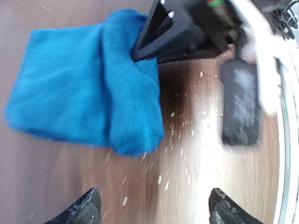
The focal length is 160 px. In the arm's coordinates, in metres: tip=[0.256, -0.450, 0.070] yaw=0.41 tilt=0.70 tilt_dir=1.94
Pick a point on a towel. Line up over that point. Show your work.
Towel: pixel (88, 88)
Spot straight below the gripper: (153, 184)
Error right in the picture ≈ -0.072 m
Error up in the picture ≈ 0.099 m
Picture right, in the arm's axes = (cos(yaw), sin(yaw)) = (cos(0.41), sin(0.41)) = (0.917, 0.399)
Picture up, in the arm's axes = (-sin(yaw), cos(yaw)) = (-0.399, 0.917)
Move = error right * picture right + error up * picture up = -0.072 * (0.917, 0.399) + 0.099 * (-0.399, 0.917) = (-0.106, 0.062) m
New position = tip + move = (0.256, -0.450) + (-0.106, 0.062) = (0.150, -0.388) m
Distance to move = sqrt((-0.106)^2 + 0.062^2) = 0.123 m
Already lined up (within 0.02 m)? 0.123 >= 0.02, so no
